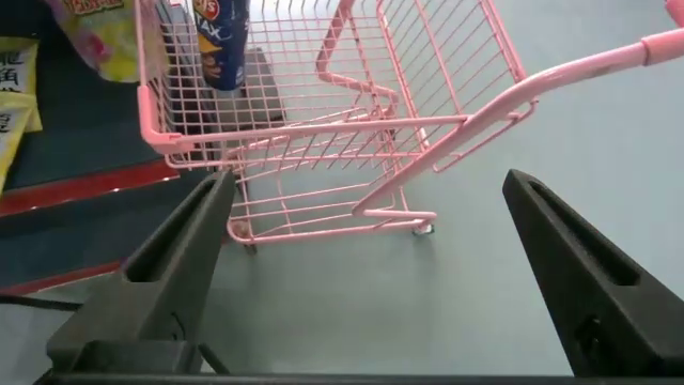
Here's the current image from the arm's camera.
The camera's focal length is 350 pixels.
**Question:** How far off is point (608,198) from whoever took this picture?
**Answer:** about 137.1 cm

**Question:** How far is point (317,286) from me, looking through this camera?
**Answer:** about 110.1 cm

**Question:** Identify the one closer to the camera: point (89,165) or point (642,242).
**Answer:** point (89,165)

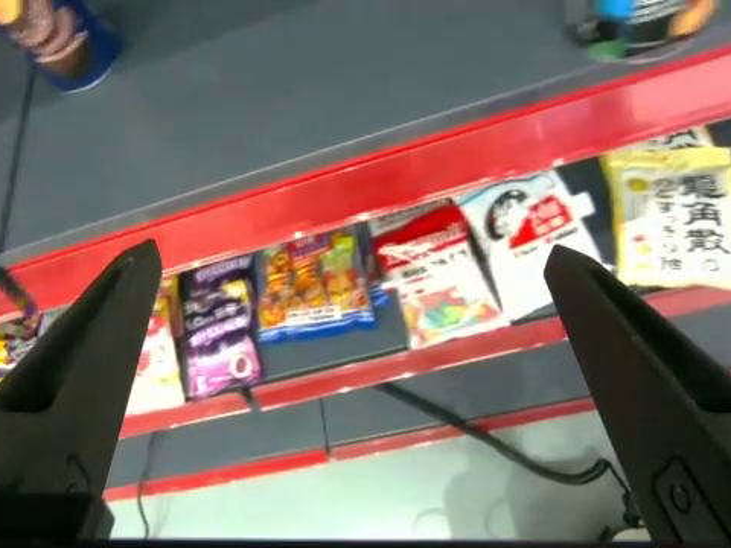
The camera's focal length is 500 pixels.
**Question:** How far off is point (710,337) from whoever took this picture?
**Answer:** about 97.7 cm

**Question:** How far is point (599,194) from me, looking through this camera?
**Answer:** about 69.3 cm

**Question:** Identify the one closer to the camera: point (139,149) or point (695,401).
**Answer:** point (695,401)

